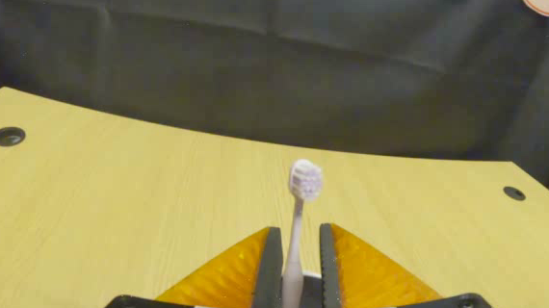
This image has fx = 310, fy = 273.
how far away is the spot at column 139, row 92 from the camera in this shot
Answer in a sentence.
=> It's roughly 51.8 cm from the lens.
Quick one: depth of the spot at column 137, row 85? Tell me briefly.
=> Roughly 51.1 cm from the viewpoint.
Looking at this photo, what's the depth of the spot at column 306, row 135? Tell me briefly.
=> 56.3 cm or so.
Where along the depth axis is the spot at column 539, row 48, counting from the camera? Answer in a sentence.
=> It's about 43.5 cm away.
What's the camera's distance to the spot at column 535, row 97? Tell me briefly.
=> Looks like 49.3 cm.
Estimate, in the real 3D scene, the distance from the spot at column 137, row 85 to the spot at column 539, row 48. Tell me briefly.
=> Around 82.5 cm.
